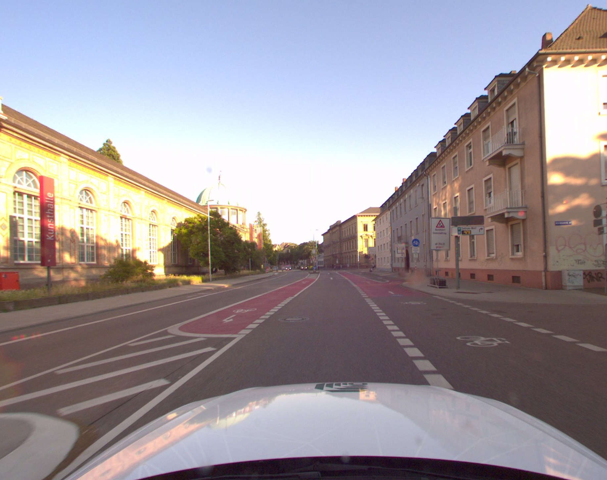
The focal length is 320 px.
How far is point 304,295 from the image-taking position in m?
15.9

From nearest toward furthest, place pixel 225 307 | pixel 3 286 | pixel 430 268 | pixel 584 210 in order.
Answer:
pixel 225 307 < pixel 584 210 < pixel 3 286 < pixel 430 268

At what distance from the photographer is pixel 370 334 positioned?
671cm

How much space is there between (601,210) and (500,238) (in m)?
5.42

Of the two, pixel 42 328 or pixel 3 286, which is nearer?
pixel 42 328

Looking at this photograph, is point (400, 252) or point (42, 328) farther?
point (400, 252)

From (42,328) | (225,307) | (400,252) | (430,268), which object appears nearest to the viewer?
(42,328)

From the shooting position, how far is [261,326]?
8.08m

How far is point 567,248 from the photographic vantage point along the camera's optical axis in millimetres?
14264

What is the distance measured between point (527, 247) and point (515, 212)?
1.98 meters

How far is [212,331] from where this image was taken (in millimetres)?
7694

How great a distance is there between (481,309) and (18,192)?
2572 centimetres

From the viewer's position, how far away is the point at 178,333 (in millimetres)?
7889

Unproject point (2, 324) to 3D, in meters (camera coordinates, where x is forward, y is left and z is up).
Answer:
(10.72, 9.09, -2.60)

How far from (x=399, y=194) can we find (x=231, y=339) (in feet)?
159

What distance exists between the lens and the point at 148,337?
7.66 meters

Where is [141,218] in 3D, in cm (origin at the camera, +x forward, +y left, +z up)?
(3375, 1565, 196)

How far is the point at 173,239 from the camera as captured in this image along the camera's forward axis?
42026 millimetres

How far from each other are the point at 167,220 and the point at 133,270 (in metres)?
16.9

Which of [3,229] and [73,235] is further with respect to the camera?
[73,235]

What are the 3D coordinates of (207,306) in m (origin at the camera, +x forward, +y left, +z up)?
(13.66, 3.86, -2.74)

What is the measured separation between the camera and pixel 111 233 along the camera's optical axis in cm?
2904

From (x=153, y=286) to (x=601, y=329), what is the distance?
2476 centimetres
